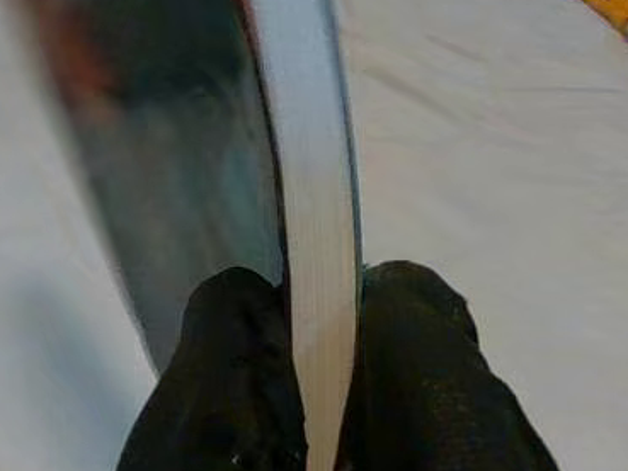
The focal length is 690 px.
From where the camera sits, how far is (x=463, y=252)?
0.426 m

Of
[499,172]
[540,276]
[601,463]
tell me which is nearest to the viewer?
[601,463]

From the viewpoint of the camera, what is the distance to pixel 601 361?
36.7cm

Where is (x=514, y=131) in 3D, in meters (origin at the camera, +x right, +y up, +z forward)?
(0.159, 0.083, 0.564)

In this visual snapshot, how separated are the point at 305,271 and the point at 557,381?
1.022 ft

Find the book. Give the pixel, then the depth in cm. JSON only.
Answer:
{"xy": [281, 165], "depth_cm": 6.9}

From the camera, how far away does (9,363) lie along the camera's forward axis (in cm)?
30.2

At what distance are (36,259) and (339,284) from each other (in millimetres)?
327

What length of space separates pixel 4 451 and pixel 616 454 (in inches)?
10.39

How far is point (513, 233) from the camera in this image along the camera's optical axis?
1.475 feet

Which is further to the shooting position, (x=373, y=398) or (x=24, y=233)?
(x=24, y=233)

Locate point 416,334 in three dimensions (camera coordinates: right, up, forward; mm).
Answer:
(10, -10, 70)

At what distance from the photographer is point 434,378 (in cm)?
6.6

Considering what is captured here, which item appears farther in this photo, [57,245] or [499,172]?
[499,172]

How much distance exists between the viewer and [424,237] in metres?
0.433

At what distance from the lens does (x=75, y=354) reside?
1.024 ft

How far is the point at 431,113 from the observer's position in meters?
0.575

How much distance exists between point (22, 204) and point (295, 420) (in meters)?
0.377
